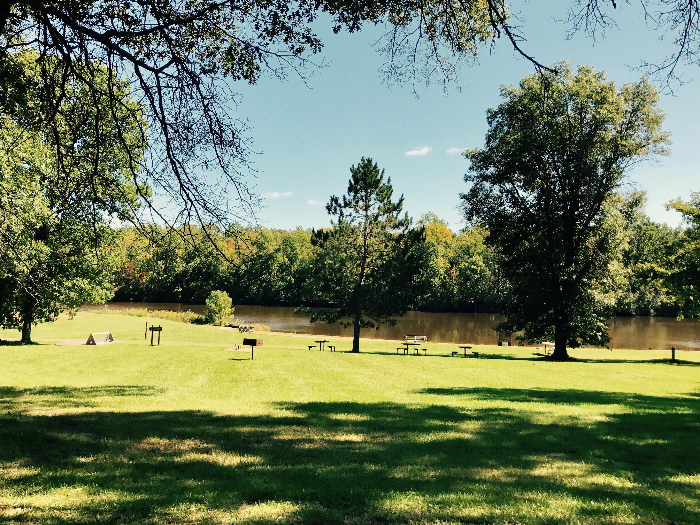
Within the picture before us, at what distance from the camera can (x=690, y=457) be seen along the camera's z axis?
5756 mm

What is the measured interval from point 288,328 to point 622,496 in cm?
4707

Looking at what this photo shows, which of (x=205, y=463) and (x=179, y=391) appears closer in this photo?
(x=205, y=463)

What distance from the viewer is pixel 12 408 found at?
7.38 m

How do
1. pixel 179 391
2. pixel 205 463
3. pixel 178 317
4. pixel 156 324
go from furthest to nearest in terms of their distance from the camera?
pixel 178 317
pixel 156 324
pixel 179 391
pixel 205 463

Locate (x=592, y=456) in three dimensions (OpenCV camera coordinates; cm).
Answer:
(294, 235, 575)

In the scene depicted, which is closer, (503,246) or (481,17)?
(481,17)

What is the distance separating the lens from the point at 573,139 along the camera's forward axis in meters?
25.3

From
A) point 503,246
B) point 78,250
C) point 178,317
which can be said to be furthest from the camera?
point 178,317

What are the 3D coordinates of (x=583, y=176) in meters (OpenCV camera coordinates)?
(12.29, -4.50, 25.19)

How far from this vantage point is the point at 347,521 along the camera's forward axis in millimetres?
3794

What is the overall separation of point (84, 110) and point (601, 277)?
83.9 ft

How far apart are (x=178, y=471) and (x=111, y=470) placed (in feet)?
2.14

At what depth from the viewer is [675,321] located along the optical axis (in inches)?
2648

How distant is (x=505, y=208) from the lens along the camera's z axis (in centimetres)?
2662

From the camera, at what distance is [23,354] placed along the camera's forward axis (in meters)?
17.7

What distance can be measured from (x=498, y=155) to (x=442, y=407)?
801 inches

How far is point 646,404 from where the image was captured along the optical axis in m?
9.69

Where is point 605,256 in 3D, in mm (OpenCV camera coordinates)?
(13375, -309, 25046)

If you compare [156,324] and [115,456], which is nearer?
[115,456]

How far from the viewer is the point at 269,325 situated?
52.7 metres

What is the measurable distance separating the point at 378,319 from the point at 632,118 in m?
18.6

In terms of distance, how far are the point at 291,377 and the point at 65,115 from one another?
9.09 meters
